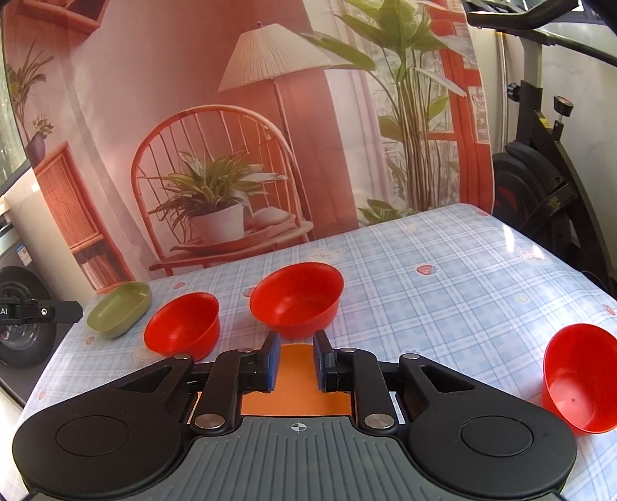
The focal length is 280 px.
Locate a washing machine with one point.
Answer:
(26, 343)

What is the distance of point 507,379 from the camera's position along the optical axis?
0.721 ft

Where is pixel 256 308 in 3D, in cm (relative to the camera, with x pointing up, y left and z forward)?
(-5.0, 4.8, 36.1)

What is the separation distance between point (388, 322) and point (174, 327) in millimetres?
305

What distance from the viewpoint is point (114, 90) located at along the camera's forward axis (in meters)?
0.493

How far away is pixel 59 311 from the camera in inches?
9.13

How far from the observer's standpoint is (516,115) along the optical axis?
71.8cm

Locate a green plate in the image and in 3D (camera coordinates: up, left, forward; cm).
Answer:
(120,306), at (-8.1, 37.5, 53.8)

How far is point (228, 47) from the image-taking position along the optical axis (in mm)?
470

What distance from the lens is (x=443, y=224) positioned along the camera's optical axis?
0.485m

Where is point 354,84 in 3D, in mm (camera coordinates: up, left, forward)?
(404, -131, 530)

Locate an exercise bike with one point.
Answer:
[540, 193]

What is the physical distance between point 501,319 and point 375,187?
47.7 centimetres

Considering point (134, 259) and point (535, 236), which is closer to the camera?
point (535, 236)

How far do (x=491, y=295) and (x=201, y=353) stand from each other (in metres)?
0.387

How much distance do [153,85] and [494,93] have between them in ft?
3.676

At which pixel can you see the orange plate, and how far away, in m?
(297, 382), 0.256 m

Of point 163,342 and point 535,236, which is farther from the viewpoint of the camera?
point 535,236

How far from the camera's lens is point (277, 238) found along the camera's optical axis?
73.7cm

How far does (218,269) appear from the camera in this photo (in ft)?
1.900

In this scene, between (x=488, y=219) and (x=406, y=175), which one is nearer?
(x=488, y=219)
